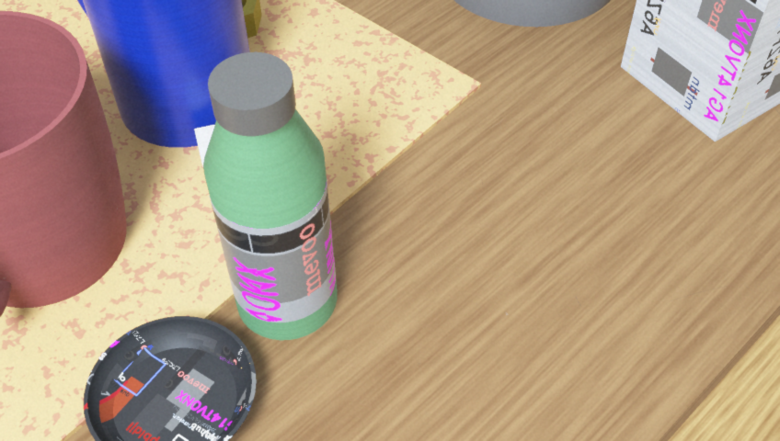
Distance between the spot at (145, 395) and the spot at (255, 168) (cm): 12.5
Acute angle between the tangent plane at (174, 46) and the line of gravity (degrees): 0
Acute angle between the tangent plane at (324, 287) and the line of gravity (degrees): 0
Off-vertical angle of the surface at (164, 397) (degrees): 90
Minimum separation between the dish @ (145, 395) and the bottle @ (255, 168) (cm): 1.1
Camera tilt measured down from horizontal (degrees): 51
